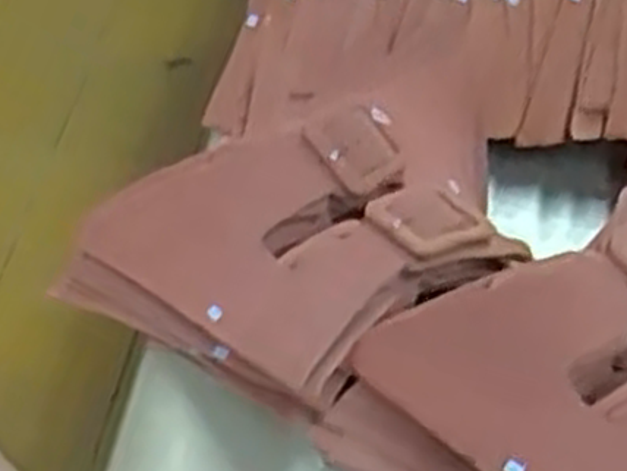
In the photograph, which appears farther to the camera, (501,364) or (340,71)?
(340,71)

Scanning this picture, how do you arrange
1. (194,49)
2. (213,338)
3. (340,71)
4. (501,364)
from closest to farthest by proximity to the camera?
(501,364) → (213,338) → (340,71) → (194,49)

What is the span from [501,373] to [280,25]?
30.5 cm

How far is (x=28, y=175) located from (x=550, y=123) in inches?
44.17

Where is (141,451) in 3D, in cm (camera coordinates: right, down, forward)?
(-8.4, 10.5, 55.0)

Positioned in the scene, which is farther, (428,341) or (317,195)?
(317,195)

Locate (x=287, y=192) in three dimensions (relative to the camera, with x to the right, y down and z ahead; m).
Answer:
(-0.013, -0.020, 0.565)

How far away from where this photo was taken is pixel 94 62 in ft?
5.893

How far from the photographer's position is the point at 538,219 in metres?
0.662

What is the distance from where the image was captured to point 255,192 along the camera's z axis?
1.852 feet

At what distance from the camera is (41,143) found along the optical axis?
1615 mm

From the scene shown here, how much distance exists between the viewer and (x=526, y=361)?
0.485 meters

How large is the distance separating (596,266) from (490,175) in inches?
6.89

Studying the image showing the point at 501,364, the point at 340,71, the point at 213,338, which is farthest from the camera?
the point at 340,71

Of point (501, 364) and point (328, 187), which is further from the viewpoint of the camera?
point (328, 187)

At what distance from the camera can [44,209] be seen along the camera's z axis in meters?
1.604

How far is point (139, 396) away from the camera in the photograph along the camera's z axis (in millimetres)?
563

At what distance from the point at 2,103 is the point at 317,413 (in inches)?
49.37

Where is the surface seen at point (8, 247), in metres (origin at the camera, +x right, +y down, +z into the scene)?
(-0.440, 0.017, 1.627)

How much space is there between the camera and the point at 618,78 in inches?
24.70

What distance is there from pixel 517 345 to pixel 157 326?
0.595ft

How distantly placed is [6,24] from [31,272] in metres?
0.440

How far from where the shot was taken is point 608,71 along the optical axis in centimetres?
62.8
